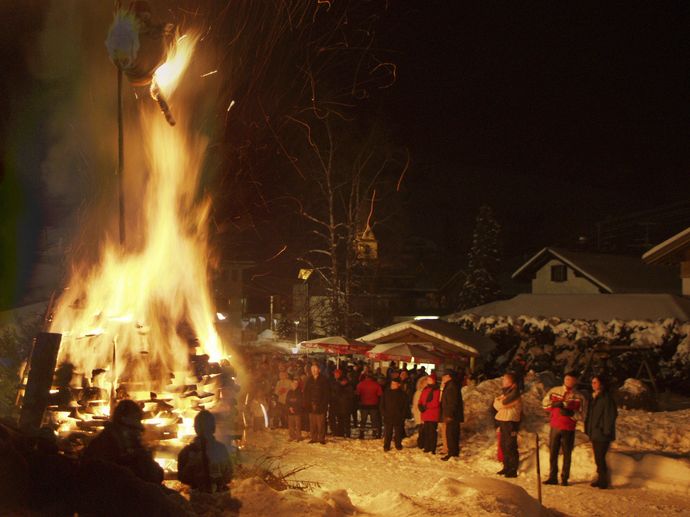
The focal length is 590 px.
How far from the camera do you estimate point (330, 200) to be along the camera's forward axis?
23.4 m

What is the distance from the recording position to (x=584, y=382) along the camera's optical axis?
18.2m

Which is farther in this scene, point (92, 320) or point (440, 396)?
point (440, 396)

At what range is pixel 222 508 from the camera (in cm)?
543

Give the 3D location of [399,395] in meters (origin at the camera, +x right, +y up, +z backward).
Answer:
(1.06, -2.68, -11.59)

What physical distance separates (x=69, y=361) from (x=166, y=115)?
4.12 meters

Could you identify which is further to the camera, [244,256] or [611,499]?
[244,256]

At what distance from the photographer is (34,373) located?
7369 mm

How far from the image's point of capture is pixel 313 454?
10953 mm

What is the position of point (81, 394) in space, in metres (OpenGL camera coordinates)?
(-3.70, -1.91, -8.32)

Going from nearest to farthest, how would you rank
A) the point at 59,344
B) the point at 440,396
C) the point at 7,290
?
the point at 59,344
the point at 440,396
the point at 7,290

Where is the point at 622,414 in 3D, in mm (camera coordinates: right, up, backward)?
(5815, -3286, -12428)

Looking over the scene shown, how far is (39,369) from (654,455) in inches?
335

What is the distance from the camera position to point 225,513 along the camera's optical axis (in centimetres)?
532

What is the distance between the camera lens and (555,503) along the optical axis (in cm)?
757

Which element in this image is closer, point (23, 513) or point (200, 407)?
point (23, 513)

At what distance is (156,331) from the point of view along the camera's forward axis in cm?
921

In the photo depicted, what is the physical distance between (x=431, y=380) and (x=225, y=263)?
81.4 ft

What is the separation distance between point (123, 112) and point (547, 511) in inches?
327

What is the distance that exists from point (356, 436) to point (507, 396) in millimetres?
4981

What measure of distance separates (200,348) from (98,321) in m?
1.64

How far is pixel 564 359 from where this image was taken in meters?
20.0

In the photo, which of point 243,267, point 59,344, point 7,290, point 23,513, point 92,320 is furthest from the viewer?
point 243,267
